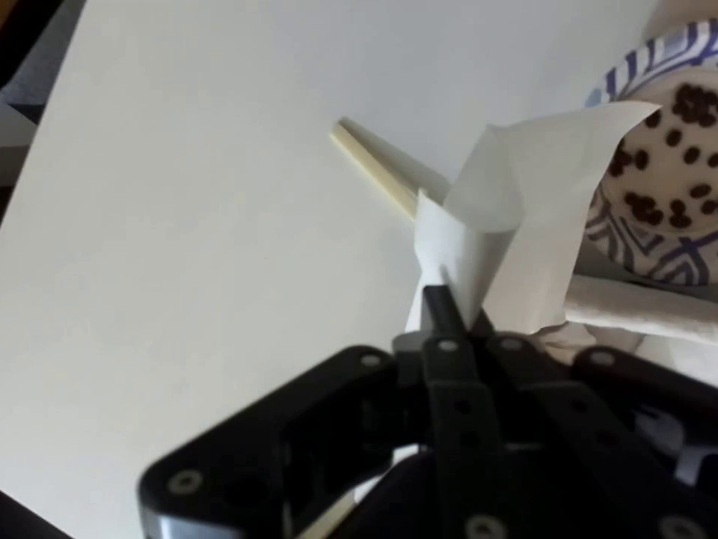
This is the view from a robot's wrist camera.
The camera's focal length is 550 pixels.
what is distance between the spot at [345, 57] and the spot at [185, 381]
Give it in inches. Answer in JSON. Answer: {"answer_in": 11.3}
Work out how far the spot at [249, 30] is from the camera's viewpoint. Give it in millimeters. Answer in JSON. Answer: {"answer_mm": 374}
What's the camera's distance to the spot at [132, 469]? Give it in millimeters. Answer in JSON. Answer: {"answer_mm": 491}
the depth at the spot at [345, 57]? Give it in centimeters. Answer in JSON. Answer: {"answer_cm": 36.9}
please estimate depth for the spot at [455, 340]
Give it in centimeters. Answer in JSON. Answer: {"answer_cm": 13.6}
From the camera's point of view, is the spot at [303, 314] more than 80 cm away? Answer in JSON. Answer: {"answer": false}
